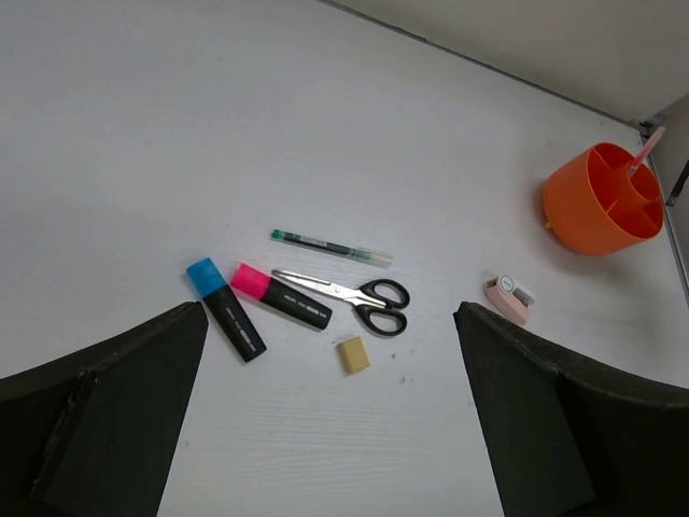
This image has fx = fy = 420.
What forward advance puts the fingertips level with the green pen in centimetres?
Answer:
22.9
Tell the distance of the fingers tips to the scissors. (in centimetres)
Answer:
31.3
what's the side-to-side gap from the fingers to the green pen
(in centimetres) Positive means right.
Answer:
2.6
